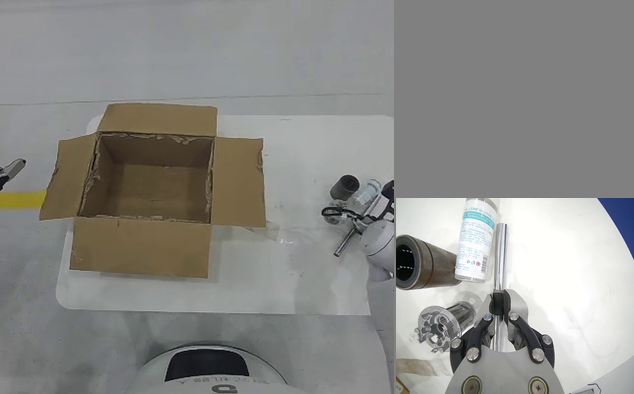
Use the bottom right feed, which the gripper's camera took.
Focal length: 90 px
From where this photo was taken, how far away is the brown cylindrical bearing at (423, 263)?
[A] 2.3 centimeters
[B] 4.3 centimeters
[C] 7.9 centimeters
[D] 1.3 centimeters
C
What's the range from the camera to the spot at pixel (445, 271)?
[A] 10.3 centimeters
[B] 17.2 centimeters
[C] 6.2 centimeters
A
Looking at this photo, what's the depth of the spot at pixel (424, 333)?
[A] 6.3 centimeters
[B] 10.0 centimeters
B
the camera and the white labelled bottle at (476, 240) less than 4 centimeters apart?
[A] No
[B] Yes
A
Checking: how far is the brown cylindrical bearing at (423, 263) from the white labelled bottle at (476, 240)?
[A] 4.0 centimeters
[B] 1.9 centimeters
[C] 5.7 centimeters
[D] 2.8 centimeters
C
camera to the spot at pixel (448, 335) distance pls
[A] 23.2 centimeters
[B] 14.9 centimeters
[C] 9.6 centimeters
C
